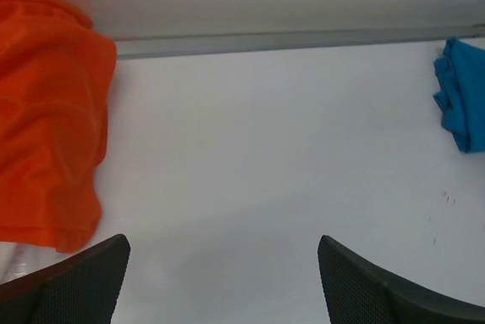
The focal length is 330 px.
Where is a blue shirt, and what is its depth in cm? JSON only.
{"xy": [476, 95], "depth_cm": 58.1}
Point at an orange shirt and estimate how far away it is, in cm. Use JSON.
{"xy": [31, 116], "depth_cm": 27.2}
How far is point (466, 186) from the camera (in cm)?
58.4
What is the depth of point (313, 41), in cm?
55.3
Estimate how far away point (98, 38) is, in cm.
34.9
